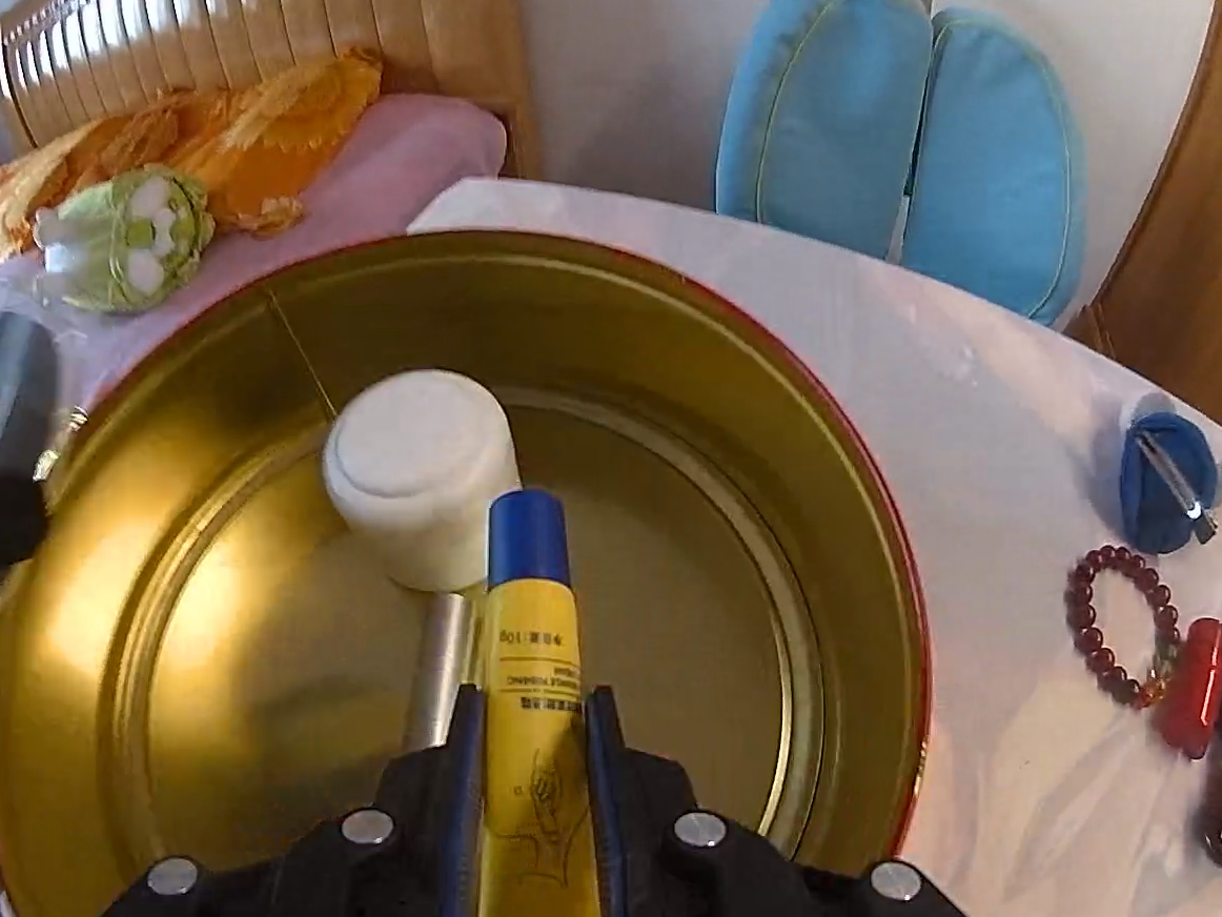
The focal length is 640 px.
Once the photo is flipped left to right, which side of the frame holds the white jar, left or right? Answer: right
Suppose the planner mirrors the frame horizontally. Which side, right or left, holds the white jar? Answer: right
